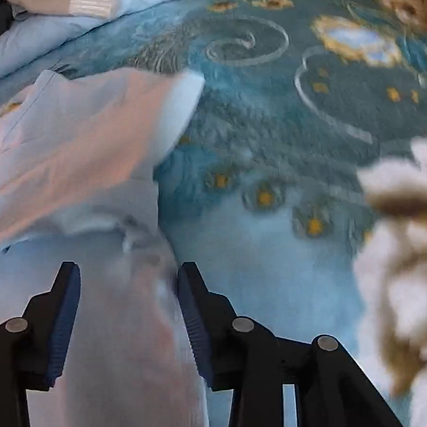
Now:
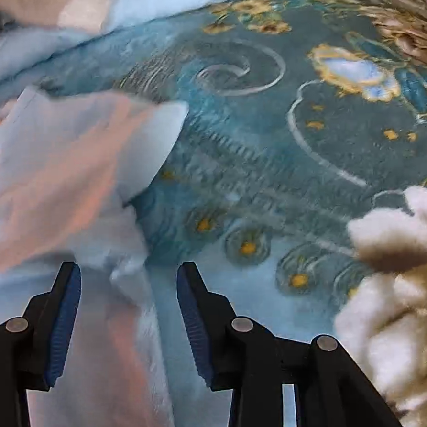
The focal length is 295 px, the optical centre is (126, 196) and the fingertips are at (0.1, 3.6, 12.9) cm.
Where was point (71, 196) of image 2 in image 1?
[93, 166]
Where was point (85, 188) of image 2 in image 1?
[106, 158]
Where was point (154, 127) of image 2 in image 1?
[170, 101]
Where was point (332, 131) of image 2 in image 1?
[337, 93]
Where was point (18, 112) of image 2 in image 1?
[36, 95]
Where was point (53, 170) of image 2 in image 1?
[76, 142]
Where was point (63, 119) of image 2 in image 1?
[81, 98]
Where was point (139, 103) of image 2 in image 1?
[153, 79]
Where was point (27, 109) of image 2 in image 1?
[44, 92]
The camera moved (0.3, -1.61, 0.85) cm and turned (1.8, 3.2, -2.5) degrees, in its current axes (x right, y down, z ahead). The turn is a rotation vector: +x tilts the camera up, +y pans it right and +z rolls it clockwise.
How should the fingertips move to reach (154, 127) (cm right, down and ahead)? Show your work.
Same point in image 1: (170, 101)
Lens distortion: too large to triangulate
Depth by eye ≈ 16.6 cm
Right of the camera = (x - centre x) * depth / focal length = (154 - 126) * 16.6 / 295 = 1.6 cm
Down from the camera = (y - centre y) * depth / focal length = (127 - 196) * 16.6 / 295 = -3.9 cm
Offset = (right, down, depth) - fingertips = (1.6, -3.9, 16.6) - (0.1, 3.6, 12.9) = (1.5, -7.5, 3.7) cm
If I closed now, would that point be between the fingertips? no
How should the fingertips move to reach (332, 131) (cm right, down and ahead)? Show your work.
Same point in image 1: (337, 93)
Lens distortion: too large to triangulate
Depth by eye ≈ 14.7 cm
Right of the camera ≈ 12.7 cm
Down from the camera ≈ -4.0 cm
Offset = (right, down, depth) - fingertips = (12.7, -4.0, 14.7) - (0.1, 3.6, 12.9) = (12.6, -7.6, 1.8) cm
If I closed now, would that point be between the fingertips? no
